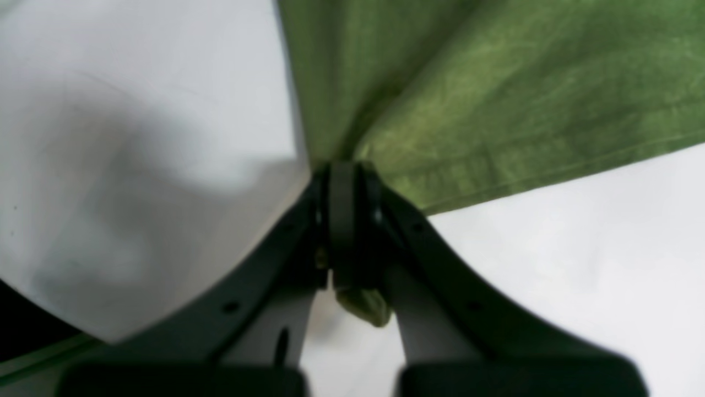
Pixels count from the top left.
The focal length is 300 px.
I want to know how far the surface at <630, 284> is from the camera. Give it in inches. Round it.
I'd estimate 6 inches.

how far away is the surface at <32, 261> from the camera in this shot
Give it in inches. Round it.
Depth: 6 inches.

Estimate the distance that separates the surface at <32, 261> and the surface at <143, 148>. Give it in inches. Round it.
approx 3 inches

